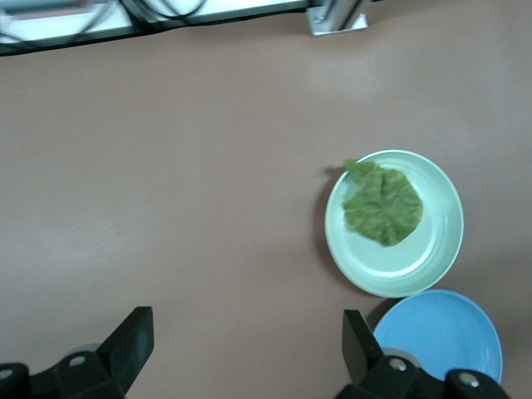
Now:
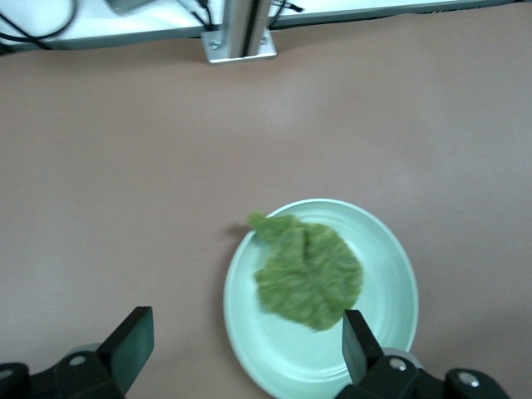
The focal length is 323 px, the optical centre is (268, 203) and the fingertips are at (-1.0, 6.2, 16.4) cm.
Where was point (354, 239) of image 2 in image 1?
[418, 182]
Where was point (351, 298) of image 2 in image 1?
[411, 226]
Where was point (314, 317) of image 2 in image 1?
[384, 237]
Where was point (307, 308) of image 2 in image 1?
[379, 230]
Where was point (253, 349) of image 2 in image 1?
[342, 254]
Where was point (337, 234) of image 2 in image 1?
[405, 178]
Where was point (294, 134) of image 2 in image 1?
[377, 96]
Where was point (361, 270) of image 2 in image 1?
[421, 206]
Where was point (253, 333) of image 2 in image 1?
[341, 244]
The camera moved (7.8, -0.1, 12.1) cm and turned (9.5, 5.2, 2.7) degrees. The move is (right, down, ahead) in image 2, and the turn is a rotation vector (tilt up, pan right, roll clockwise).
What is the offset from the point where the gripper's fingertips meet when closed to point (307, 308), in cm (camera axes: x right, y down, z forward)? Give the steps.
Match in image 1: (379, 230)
Lens distortion: small
Without the rotation = (379, 230) rotated by (-9.5, -5.2, -2.7) degrees = (352, 279)
Parallax in x = 352 - 307 = 45 px
Pixels from centre = 352 - 268 = 84 px
Depth = (focal length × move right - pixels from centre × move ahead) / parallax = (323 × 7.8 - 84 × 12.1) / 45 = (2519.4 - 1016.4) / 45 = 1503 / 45 = 33.4 cm
Right of the camera ≈ 4.0 cm
Down from the camera ≈ 11.0 cm
Offset = (right, down, depth) - fingertips = (4.0, 11.0, 33.4) - (-1.0, 6.2, 16.4) = (5.0, 4.8, 17.0) cm
Is that point where the fingertips would close? no
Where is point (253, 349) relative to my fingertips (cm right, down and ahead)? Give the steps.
Match in image 1: (342, 254)
Lens distortion: small
Without the rotation = (342, 254) rotated by (-9.5, -5.2, -2.7) degrees = (318, 307)
Parallax in x = 318 - 253 = 65 px
Pixels from centre = 318 - 268 = 50 px
Depth = (focal length × move right - pixels from centre × move ahead) / parallax = (323 × 7.8 - 50 × 12.1) / 65 = (2519.4 - 605) / 65 = 1914.4 / 65 = 29.5 cm
Right of the camera ≈ -1.3 cm
Down from the camera ≈ 13.5 cm
Offset = (right, down, depth) - fingertips = (-1.3, 13.5, 29.5) - (-1.0, 6.2, 16.4) = (-0.3, 7.3, 13.1) cm
Is that point where the fingertips would close? no
